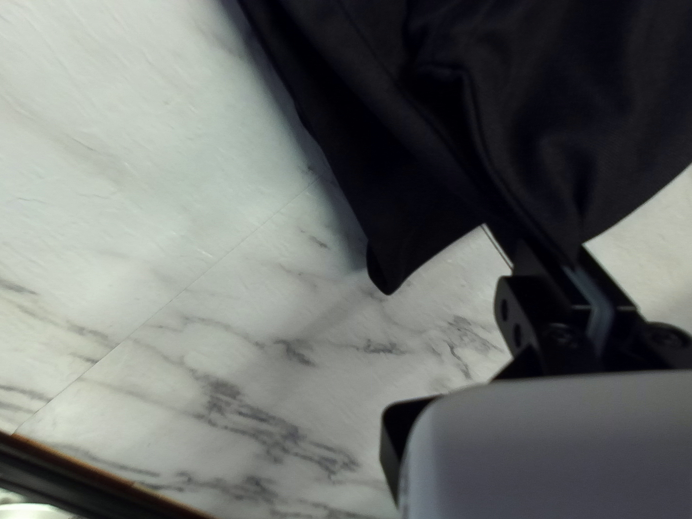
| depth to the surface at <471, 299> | 31.3 centimeters. |
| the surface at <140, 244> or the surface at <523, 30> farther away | The surface at <140, 244>. |
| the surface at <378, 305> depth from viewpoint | 29.8 centimeters. |
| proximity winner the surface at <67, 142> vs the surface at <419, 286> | The surface at <67, 142>. |
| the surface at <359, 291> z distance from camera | 28.9 centimeters. |
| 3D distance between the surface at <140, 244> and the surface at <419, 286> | 15.4 centimeters. |
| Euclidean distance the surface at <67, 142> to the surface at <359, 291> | 16.1 centimeters. |
